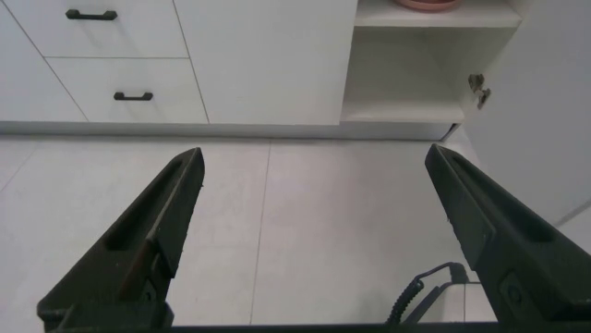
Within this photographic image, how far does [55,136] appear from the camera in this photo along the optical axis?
3.298 feet

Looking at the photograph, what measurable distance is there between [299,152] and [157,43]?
48.6 centimetres

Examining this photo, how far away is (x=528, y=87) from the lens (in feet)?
2.16

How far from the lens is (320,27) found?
2.170 ft

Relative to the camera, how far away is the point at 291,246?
75.9 centimetres

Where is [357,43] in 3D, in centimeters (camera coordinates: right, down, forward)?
(23.2, -46.8, 111.4)

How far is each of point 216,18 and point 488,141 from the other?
742 millimetres

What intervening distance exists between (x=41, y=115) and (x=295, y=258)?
85.9 cm

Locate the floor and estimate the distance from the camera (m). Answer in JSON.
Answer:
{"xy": [305, 230], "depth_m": 0.787}

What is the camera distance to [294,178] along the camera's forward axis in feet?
2.93

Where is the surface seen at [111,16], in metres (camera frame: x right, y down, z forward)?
(-0.392, -0.329, 0.638)

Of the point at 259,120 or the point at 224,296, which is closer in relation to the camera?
the point at 224,296

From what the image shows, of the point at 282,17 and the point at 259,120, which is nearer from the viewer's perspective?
the point at 282,17

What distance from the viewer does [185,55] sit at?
72.3 cm

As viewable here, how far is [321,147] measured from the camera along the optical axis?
97.2 centimetres

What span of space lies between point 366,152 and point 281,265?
45.2 centimetres

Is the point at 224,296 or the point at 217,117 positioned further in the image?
the point at 217,117

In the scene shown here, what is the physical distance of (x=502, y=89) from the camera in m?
0.73
